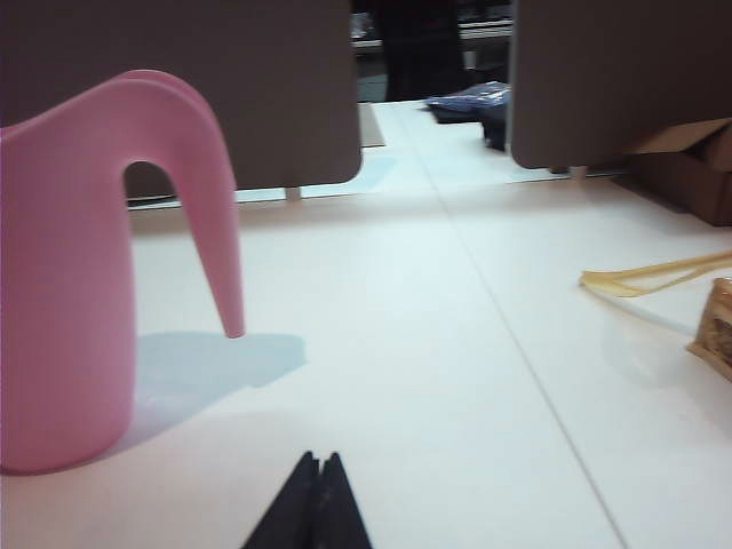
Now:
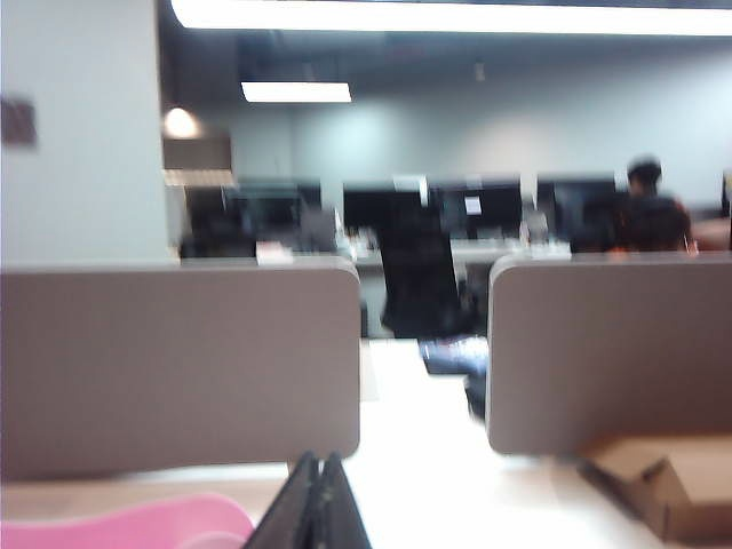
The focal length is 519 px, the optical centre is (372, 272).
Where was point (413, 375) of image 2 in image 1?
[421, 124]
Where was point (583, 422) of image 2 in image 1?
[624, 119]
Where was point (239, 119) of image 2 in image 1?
out of view
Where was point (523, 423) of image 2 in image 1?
[552, 125]
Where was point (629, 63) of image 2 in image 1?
out of view
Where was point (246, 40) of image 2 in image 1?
out of view
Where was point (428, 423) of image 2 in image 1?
[440, 157]
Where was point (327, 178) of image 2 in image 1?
out of view
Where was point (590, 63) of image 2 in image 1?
out of view
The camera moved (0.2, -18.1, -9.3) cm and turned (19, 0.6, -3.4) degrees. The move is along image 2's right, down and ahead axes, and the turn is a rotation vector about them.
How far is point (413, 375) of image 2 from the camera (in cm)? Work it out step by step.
In image 1: (421, 124)
Lens distortion: small
With the camera's turn undone = (421, 124) rotated by (-19, -0.6, 3.4) degrees = (417, 303)
Shift in y = 303 - 375 = -72 px
Pixels from centre = 303 - 272 = 31 px
Depth = (focal length × move down - pixels from centre × move ahead) / shift = (519 × (-18.1) - 31 × (-9.3)) / (-72) = (-9393.9 - (-288.3)) / (-72) = -9105.6 / (-72) = 126.5 cm
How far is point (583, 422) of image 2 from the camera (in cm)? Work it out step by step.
In image 1: (624, 119)
Lens distortion: small
With the camera's turn undone = (624, 119) rotated by (-19, -0.6, 3.4) degrees = (612, 310)
Shift in y = 310 - 422 = -112 px
Pixels from centre = 310 - 272 = 38 px
Depth = (focal length × move down - pixels from centre × move ahead) / shift = (519 × (-18.1) - 38 × (-9.3)) / (-112) = (-9393.9 - (-353.4)) / (-112) = -9040.5 / (-112) = 80.7 cm
